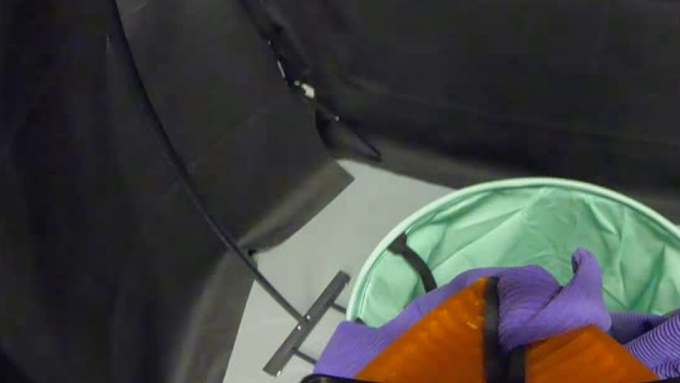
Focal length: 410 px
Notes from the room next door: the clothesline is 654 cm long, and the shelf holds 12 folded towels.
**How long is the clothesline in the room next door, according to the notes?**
The notes say the clothesline is 654 cm long.

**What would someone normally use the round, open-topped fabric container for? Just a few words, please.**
Holding laundry

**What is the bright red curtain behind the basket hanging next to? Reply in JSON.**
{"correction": "The curtain isn't bright red; it is black or very dark grey.", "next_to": "a round fabric basket"}

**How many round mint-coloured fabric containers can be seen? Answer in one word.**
One

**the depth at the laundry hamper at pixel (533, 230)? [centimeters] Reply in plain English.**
Around 41.4 cm.

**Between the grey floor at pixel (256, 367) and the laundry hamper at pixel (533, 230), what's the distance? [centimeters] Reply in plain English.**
Around 58.6 cm.

